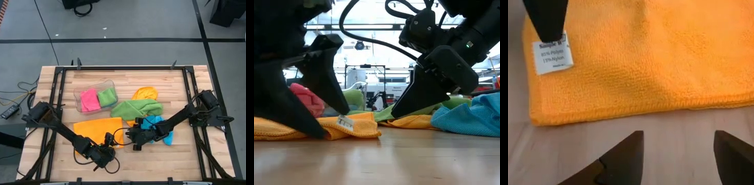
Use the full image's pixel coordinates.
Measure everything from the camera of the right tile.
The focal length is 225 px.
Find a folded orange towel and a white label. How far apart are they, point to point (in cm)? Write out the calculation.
Folded orange towel: pixel (663, 44), depth ≈ 15.9 cm
White label: pixel (553, 52), depth ≈ 14.2 cm
Difference across the image ≈ 7.0 cm
Depth difference = 15.9 - 14.2 = 1.7 cm
Distance = √(difference across the image² + depth difference²) = √(7.0² + 1.7²) = 7.2 cm
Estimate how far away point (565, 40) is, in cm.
14.6
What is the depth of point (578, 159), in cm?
12.5
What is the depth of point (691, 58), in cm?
16.0
